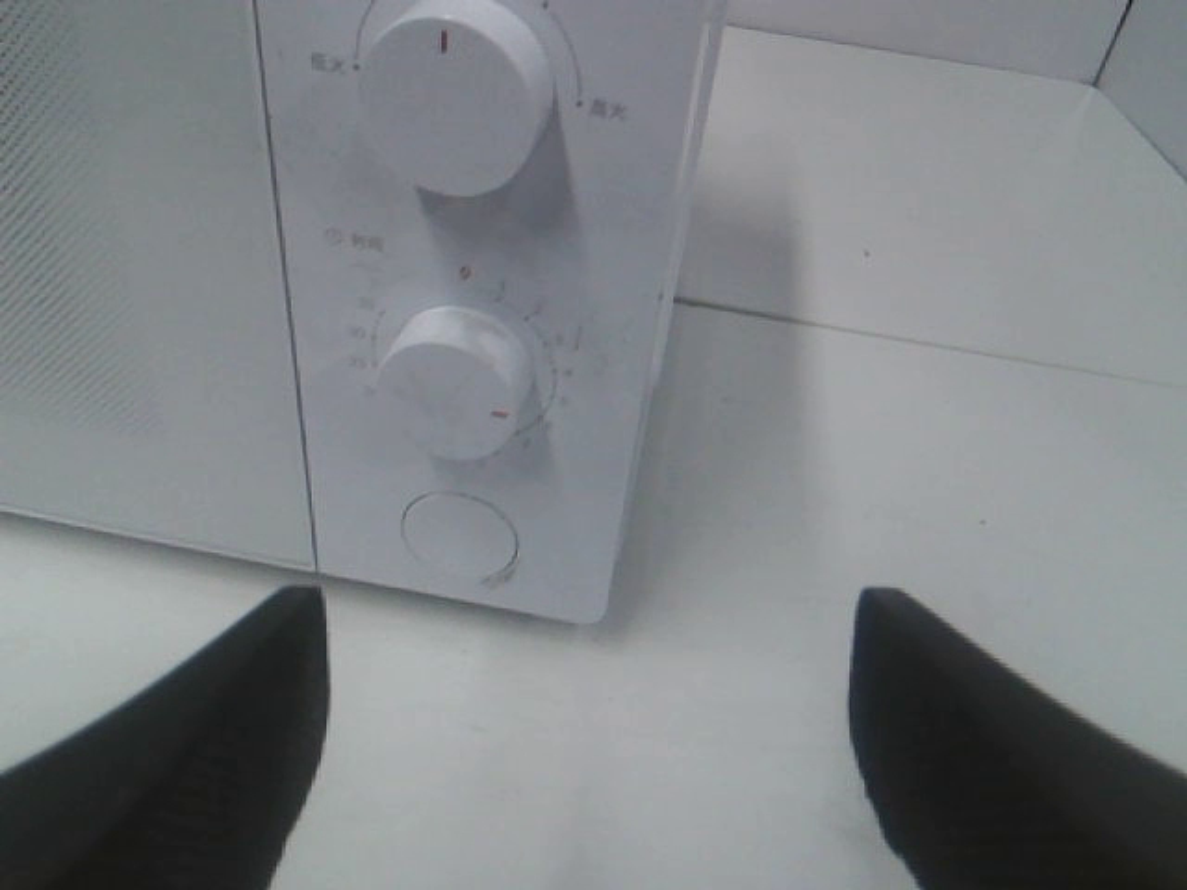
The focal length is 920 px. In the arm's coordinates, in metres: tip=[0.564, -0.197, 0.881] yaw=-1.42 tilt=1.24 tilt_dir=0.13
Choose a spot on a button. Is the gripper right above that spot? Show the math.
Button: at (459, 538)
Spot straight below the gripper: below the image
Error right in the image ~ -0.029 m
Error up in the image ~ 0.114 m
Image right, in the arm's axes = (cos(yaw), sin(yaw)) = (cos(-1.42), sin(-1.42)) = (0.150, -0.989)
Image up, in the arm's axes = (-sin(yaw), cos(yaw)) = (0.989, 0.150)
Move = error right * image right + error up * image up = -0.029 * (0.150, -0.989) + 0.114 * (0.989, 0.150) = (0.108, 0.046) m
New position = tip + move = (0.564, -0.197) + (0.108, 0.046) = (0.672, -0.151) m
Length of the move = sqrt(0.108**2 + 0.046**2) = 0.117 m
Lined up (within 0.02 m)? 0.117 >= 0.02, so no
